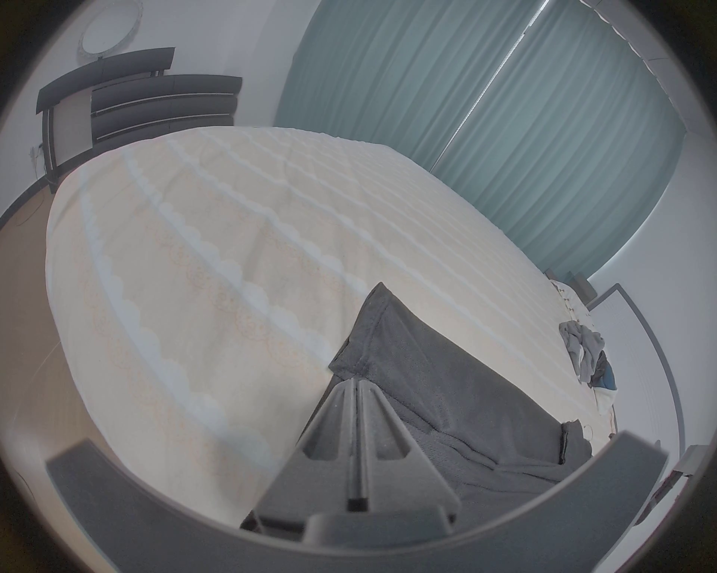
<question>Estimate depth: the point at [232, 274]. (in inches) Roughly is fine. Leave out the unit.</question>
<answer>5</answer>
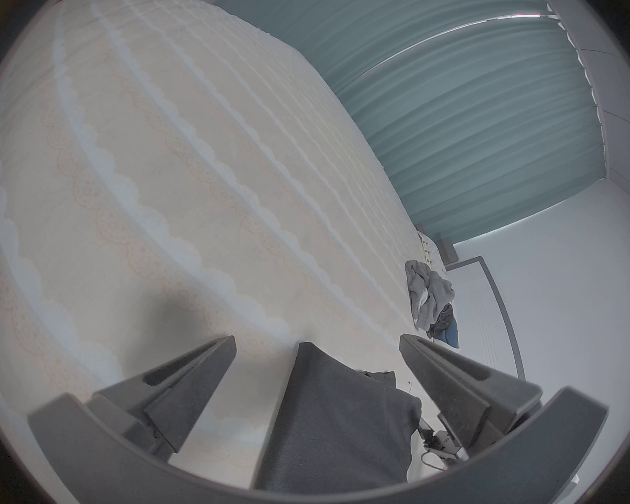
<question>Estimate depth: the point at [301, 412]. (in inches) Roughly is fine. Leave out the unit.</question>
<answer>4</answer>
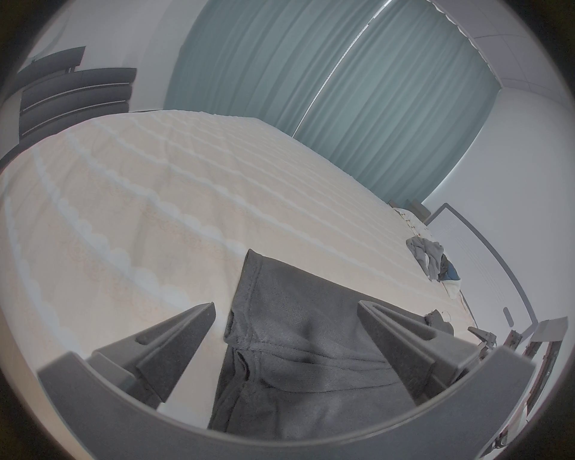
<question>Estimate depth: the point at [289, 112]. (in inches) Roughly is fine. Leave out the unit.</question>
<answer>48</answer>
